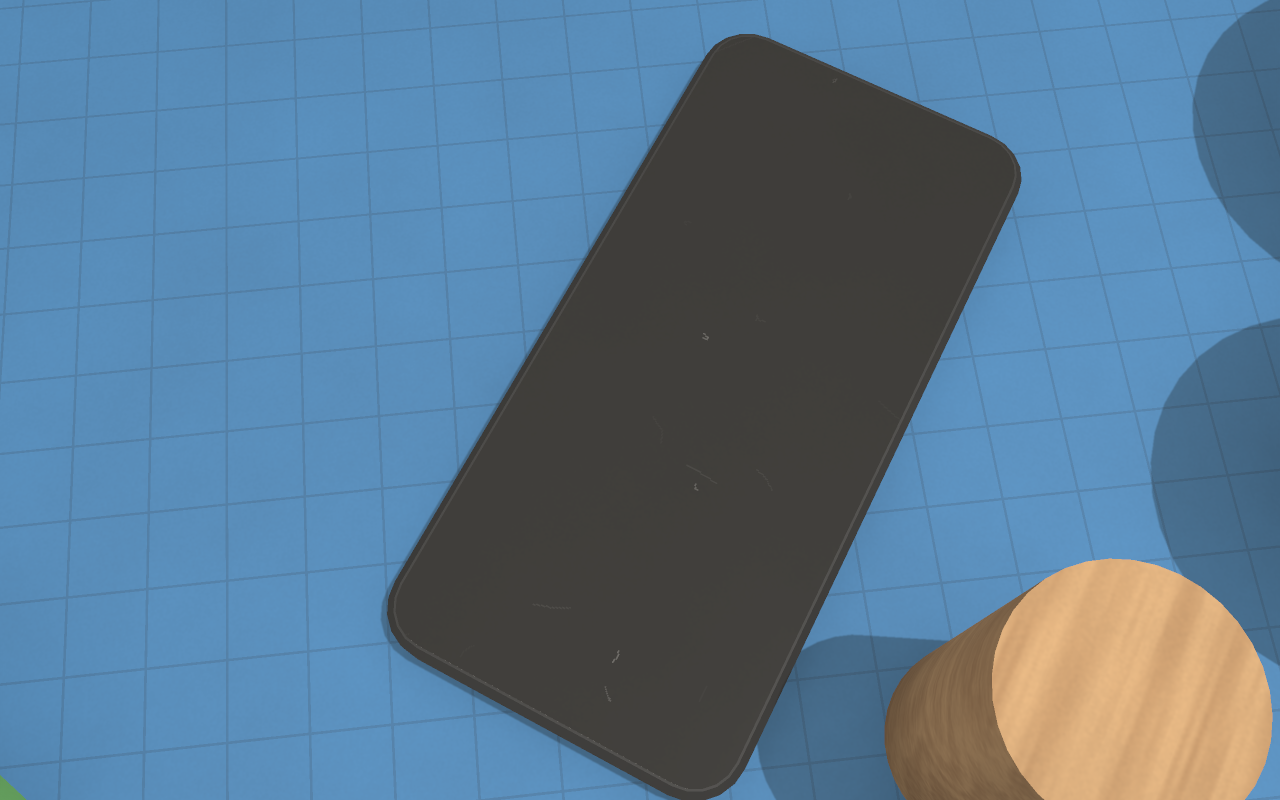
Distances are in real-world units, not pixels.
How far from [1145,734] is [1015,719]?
0.058 feet

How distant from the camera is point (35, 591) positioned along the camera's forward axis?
256 millimetres

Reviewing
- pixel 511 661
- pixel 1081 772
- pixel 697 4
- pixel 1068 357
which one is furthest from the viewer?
pixel 697 4

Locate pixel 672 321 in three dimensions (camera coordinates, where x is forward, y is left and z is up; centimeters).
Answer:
(26.8, -0.7, 1.7)

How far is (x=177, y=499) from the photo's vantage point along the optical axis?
0.861 ft

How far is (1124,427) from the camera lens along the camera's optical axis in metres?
0.27

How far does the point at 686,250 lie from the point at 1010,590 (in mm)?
97

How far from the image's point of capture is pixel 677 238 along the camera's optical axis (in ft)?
0.90

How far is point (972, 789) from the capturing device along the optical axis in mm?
197

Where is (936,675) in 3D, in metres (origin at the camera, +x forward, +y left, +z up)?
(0.212, -0.049, -0.046)

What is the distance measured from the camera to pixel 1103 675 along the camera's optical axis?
0.573 feet

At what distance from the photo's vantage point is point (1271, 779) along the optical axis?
24.6cm

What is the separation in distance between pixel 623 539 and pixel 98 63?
169 mm

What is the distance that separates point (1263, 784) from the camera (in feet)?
0.80

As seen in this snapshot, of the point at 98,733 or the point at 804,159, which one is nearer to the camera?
the point at 98,733

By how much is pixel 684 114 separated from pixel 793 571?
10.5 cm

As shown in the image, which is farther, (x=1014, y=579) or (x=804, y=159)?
(x=804, y=159)
